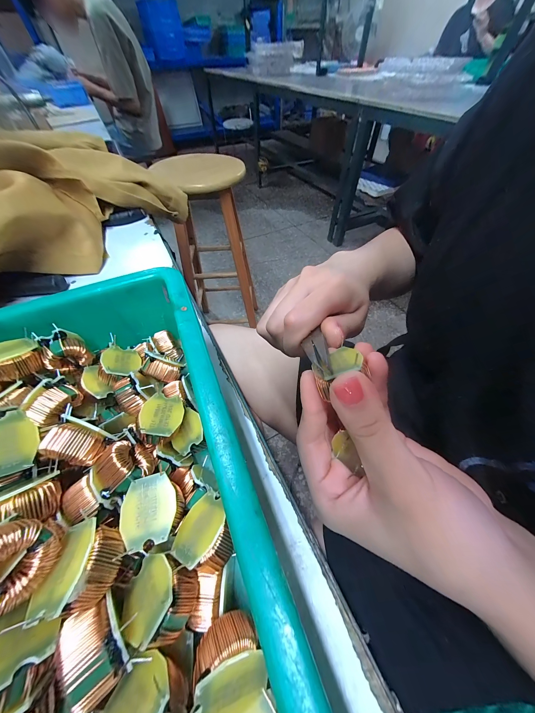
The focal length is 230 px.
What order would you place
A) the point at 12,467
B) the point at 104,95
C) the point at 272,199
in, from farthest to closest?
the point at 272,199 → the point at 104,95 → the point at 12,467

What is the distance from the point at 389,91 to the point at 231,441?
1804 millimetres

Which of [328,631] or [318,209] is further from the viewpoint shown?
[318,209]

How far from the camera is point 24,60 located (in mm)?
1486

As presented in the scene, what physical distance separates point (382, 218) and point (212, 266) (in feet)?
4.450

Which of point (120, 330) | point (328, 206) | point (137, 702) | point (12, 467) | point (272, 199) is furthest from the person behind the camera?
point (272, 199)

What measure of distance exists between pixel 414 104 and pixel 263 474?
5.567 ft

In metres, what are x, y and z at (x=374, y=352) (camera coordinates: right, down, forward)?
(0.058, -0.002, 0.122)

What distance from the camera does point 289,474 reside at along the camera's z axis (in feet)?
2.674

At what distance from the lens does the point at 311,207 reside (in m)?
2.101

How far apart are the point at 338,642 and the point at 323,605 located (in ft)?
0.047

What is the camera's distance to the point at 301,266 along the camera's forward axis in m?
1.657

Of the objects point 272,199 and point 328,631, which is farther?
point 272,199

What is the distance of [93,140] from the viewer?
433mm

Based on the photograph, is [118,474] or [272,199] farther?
[272,199]

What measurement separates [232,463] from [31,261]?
0.378m

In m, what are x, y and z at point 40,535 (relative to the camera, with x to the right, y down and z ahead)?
(-0.092, 0.072, 0.092)

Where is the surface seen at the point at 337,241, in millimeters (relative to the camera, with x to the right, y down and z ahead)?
(545, -900, 1774)

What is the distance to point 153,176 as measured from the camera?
457 millimetres

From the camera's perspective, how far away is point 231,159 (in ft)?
2.432

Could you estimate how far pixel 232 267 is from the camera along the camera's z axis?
160.6 cm

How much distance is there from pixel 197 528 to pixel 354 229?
2101mm

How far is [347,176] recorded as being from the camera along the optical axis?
64.93 inches
